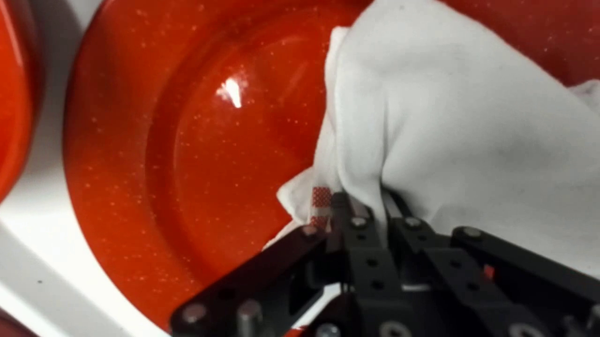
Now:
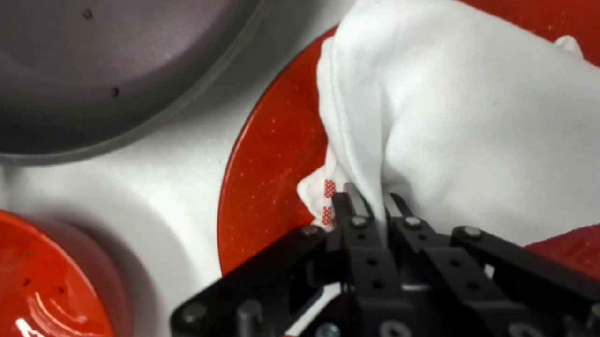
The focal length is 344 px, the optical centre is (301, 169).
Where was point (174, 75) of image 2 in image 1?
out of view
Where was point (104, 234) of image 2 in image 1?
out of view
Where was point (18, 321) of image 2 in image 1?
out of view
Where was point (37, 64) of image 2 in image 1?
out of view
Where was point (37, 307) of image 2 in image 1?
out of view
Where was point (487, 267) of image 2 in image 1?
on the gripper
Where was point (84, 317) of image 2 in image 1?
out of view
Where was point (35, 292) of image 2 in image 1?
out of view
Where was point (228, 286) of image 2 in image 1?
on the gripper
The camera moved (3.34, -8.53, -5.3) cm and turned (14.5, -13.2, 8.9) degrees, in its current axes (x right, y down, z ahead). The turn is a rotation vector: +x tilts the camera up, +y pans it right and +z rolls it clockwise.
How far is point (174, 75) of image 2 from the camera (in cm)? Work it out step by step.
Match in image 1: out of view, so can't triangulate
Estimated depth: about 20.0 cm
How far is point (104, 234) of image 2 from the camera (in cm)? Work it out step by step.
Match in image 1: out of view, so can't triangulate
Estimated depth: about 23.8 cm
